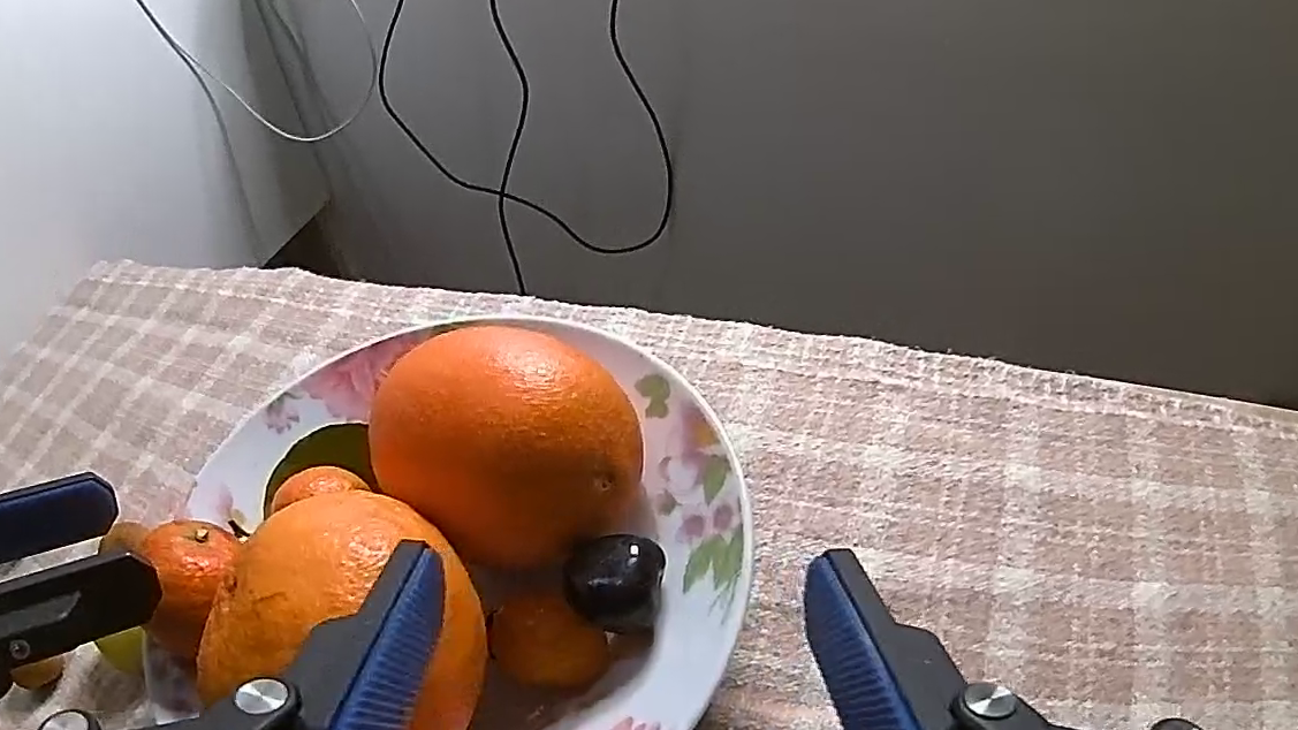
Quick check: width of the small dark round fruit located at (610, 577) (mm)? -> 22
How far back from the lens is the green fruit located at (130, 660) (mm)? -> 181
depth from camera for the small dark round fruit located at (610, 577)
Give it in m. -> 0.157
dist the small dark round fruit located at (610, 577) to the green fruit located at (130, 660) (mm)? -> 170
